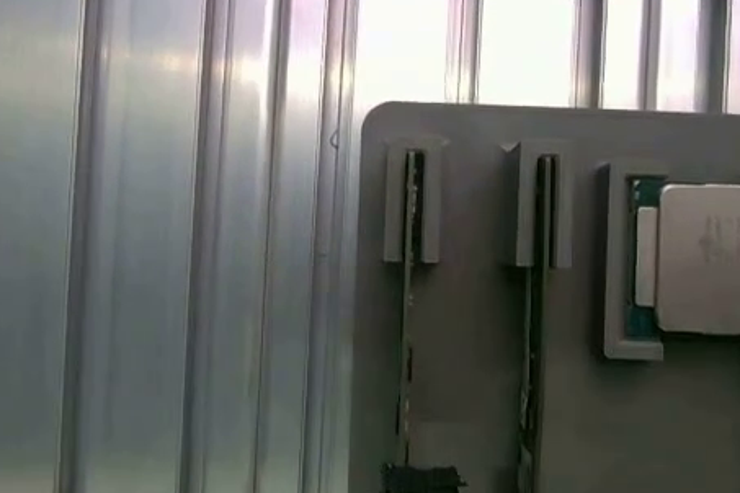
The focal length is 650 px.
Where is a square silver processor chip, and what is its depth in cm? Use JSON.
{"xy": [724, 239], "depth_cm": 18.2}
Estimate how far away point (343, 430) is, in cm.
20.4
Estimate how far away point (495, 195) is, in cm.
19.8
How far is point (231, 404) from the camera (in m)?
0.21
